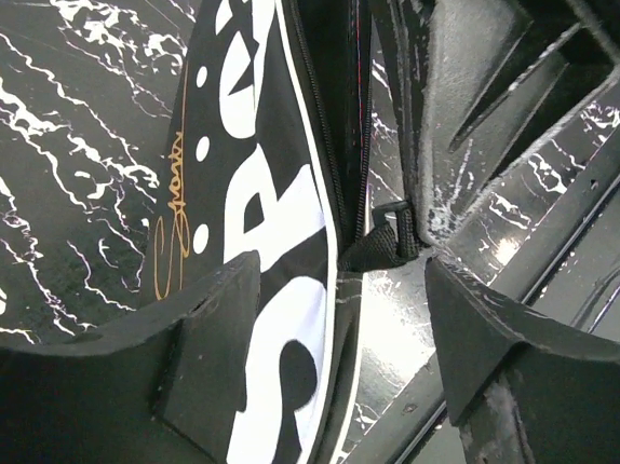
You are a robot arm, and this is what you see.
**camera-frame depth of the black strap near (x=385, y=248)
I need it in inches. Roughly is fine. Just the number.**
6

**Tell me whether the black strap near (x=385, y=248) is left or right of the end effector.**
right

